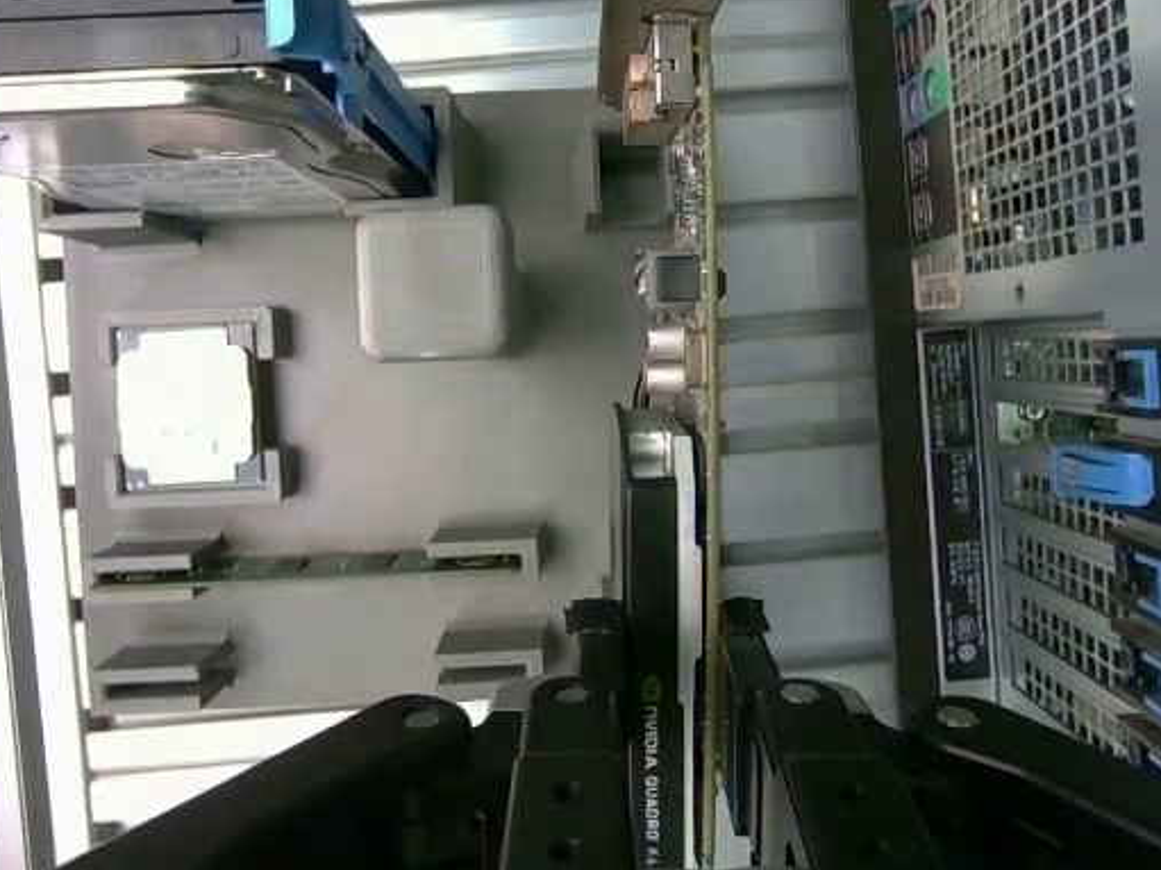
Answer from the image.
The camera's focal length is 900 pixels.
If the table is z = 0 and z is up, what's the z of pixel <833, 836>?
237 millimetres

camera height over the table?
314 millimetres

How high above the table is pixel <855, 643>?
0 millimetres

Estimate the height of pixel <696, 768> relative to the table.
171 millimetres

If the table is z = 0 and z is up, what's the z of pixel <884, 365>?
16 millimetres

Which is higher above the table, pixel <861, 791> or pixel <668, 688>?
pixel <861, 791>

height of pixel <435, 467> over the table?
0 millimetres

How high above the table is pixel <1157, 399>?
148 millimetres

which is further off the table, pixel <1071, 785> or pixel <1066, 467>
pixel <1071, 785>

